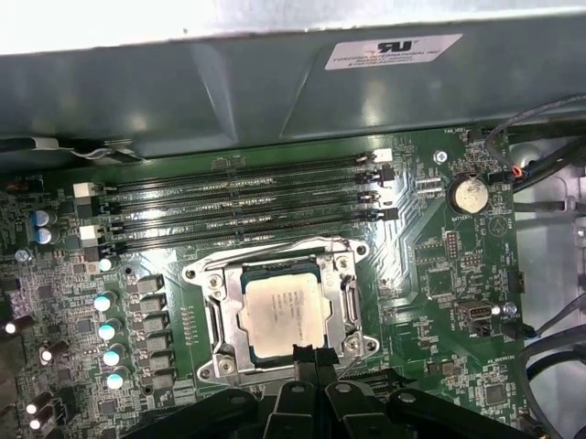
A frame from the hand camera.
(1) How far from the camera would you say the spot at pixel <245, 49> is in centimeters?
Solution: 7.9 cm
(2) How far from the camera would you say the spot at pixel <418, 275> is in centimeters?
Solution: 21.2 cm
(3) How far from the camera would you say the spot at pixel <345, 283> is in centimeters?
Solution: 20.0 cm
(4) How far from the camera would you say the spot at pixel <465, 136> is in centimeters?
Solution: 21.0 cm
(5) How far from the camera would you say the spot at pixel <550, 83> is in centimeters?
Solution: 14.0 cm
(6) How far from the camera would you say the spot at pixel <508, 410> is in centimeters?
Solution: 22.4 cm
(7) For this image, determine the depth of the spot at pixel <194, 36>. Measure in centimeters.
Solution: 7.4 cm
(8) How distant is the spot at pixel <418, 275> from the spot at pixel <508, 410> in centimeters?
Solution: 10.6 cm
